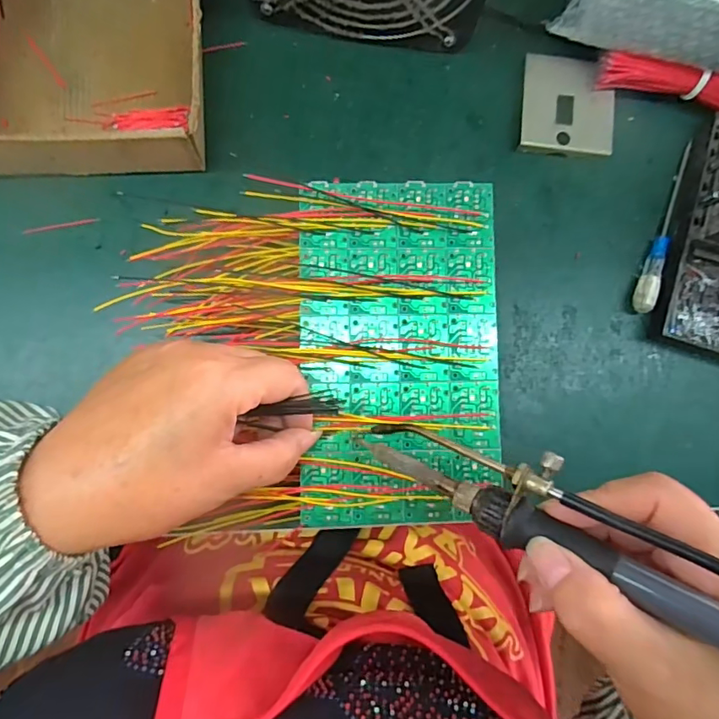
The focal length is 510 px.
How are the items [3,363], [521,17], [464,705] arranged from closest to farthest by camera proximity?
[464,705], [3,363], [521,17]

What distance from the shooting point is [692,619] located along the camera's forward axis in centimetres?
16.6

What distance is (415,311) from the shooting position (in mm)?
264

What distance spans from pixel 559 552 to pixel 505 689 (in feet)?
0.257

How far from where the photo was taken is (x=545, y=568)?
180 mm

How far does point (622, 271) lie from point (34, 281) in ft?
1.278

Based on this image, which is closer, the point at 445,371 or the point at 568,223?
the point at 445,371

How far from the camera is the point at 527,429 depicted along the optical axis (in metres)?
0.333

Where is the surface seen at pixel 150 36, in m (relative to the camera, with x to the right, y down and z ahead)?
(-0.139, -0.215, 0.339)

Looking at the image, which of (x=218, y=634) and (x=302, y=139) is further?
(x=302, y=139)

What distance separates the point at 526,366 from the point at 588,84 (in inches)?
7.74

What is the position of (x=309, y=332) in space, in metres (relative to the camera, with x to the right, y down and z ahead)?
(-0.026, -0.014, 0.260)

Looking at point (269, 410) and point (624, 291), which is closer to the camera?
point (269, 410)

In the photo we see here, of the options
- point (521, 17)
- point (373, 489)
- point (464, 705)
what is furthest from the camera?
point (521, 17)

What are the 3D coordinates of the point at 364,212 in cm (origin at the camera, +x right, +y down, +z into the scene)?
(0.3, -7.7, 26.6)

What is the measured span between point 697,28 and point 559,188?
11.3 cm

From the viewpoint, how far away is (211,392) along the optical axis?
0.627ft

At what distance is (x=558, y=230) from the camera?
1.134 ft

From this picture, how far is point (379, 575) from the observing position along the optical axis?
31.9cm

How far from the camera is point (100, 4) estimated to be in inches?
13.40

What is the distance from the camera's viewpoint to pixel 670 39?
0.312 meters

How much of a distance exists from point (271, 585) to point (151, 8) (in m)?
0.380
